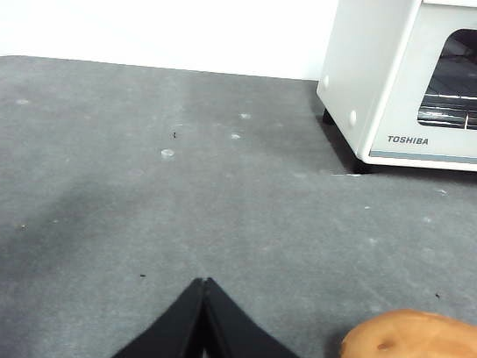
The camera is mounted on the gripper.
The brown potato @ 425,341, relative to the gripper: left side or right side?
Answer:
right
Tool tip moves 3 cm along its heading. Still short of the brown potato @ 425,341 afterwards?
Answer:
yes
